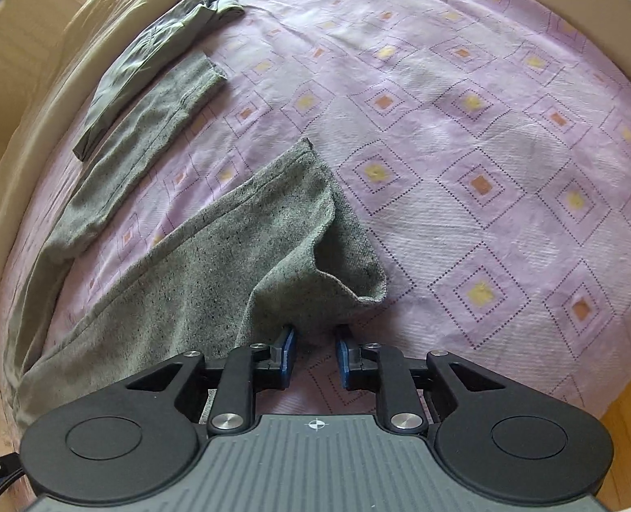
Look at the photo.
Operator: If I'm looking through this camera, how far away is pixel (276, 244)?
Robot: I'd say 15.7 cm.
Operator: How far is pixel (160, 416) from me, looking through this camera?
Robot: It's about 5.3 cm away.
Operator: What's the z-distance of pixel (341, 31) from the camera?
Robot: Close to 22.0 cm.
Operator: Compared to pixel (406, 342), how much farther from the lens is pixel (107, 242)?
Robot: 14.0 cm behind.
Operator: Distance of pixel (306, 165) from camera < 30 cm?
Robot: Yes
